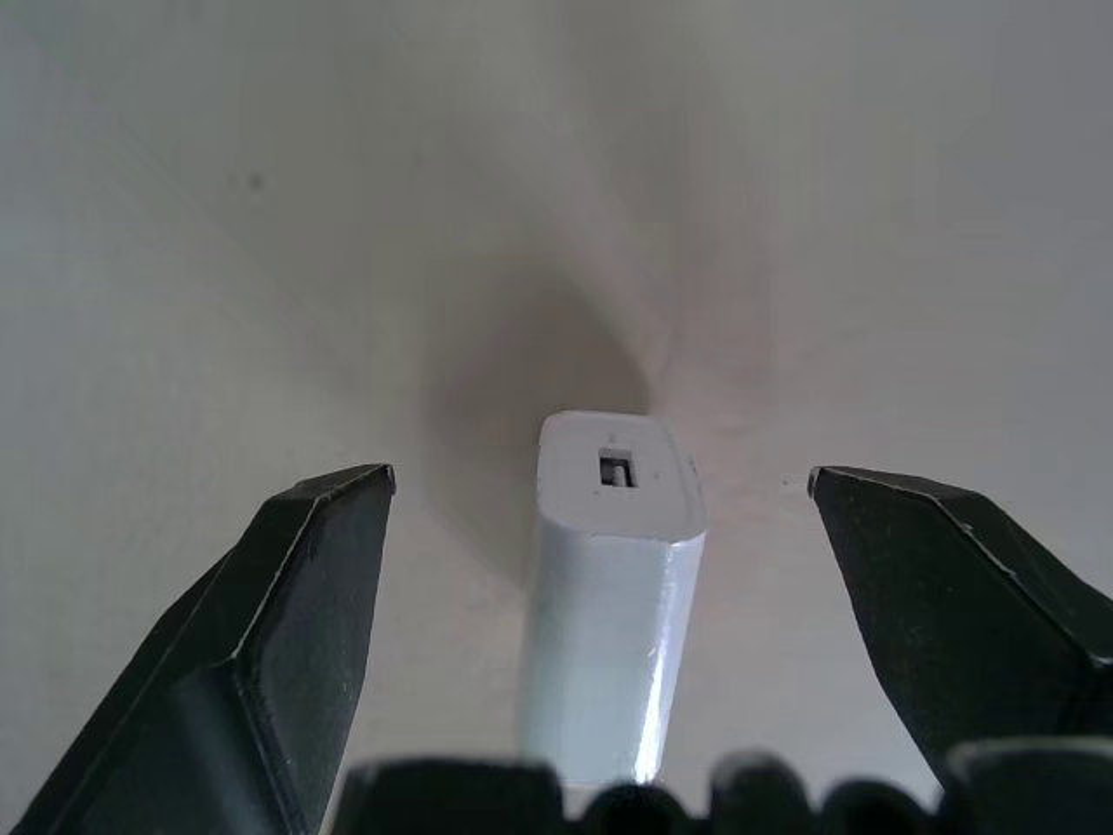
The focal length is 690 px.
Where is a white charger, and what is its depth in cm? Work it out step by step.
Pixel: (611, 592)
Endpoints: (531, 595), (691, 608)
Apparent span = sqrt((691 - 531)**2 + (608 - 595)**2) = 161 px
Actual span ~ 2.2 cm
Depth = focal length * actual span / apparent span = 690 * 2.2 / 161 = 9.4 cm
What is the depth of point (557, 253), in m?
0.11
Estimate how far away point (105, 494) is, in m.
0.13
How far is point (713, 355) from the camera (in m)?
0.12
